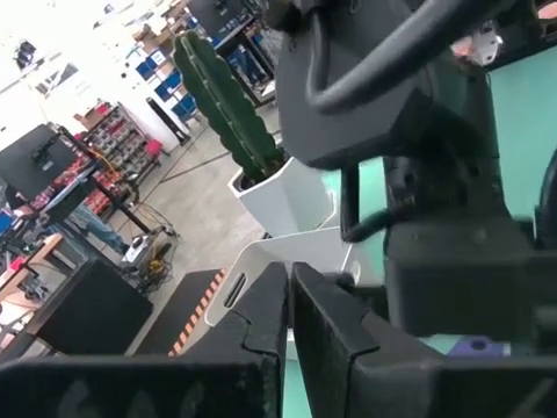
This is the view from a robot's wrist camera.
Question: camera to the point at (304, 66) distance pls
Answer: around 15.1 cm

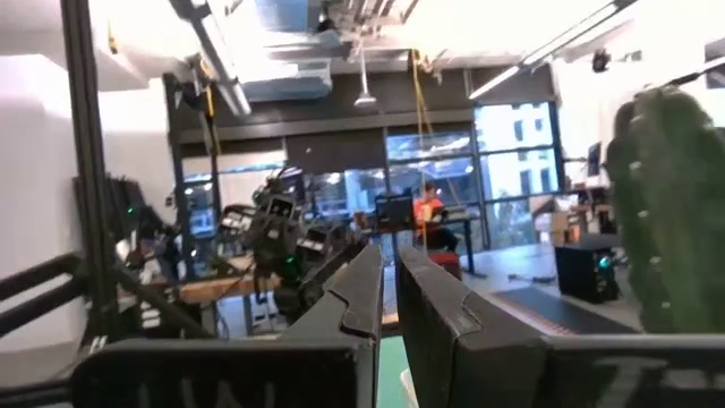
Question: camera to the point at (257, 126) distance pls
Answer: around 460.2 cm

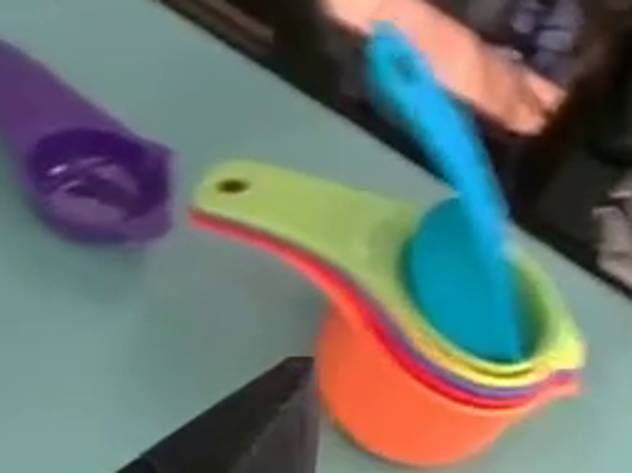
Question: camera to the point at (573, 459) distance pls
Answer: around 32.7 cm

